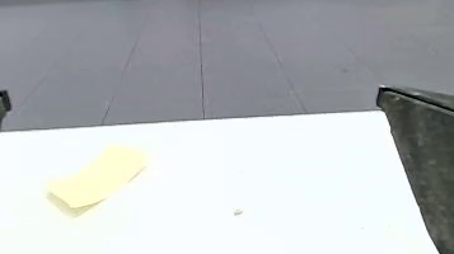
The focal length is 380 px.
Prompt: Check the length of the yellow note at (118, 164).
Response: 8.1 cm.

